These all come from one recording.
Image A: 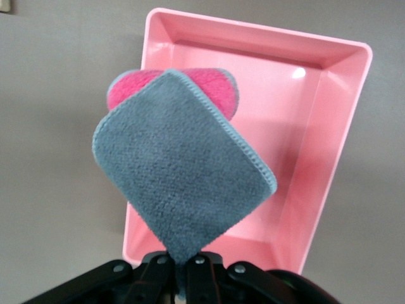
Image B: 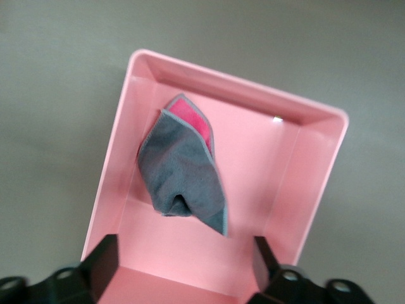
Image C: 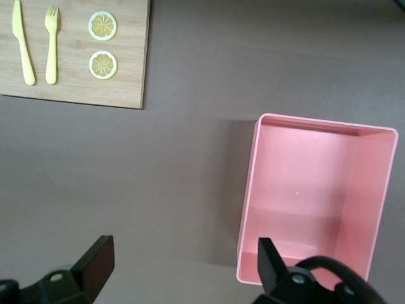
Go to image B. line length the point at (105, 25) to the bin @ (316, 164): 33.8 cm
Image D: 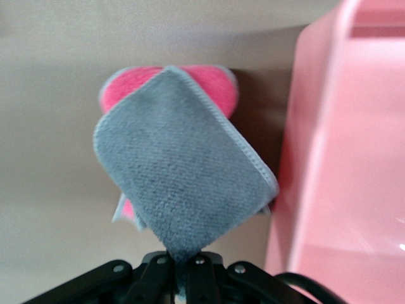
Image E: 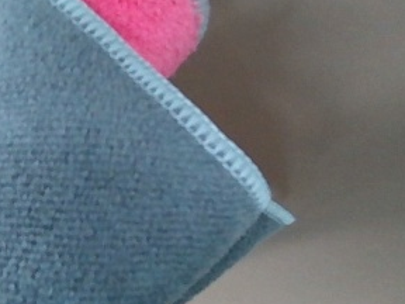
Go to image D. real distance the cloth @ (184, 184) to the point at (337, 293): 25.8 cm
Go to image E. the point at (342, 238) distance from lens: 25.0 cm
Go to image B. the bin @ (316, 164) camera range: 29.4 cm
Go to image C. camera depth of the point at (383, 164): 43.8 cm
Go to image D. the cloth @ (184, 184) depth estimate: 11.1 cm
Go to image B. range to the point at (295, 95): 35.4 cm
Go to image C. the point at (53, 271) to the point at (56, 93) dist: 52.1 cm
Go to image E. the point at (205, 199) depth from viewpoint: 11.7 cm
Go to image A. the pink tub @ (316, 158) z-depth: 32.7 cm
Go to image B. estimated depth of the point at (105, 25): 34.1 cm
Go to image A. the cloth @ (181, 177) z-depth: 11.6 cm
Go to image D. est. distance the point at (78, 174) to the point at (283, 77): 20.9 cm
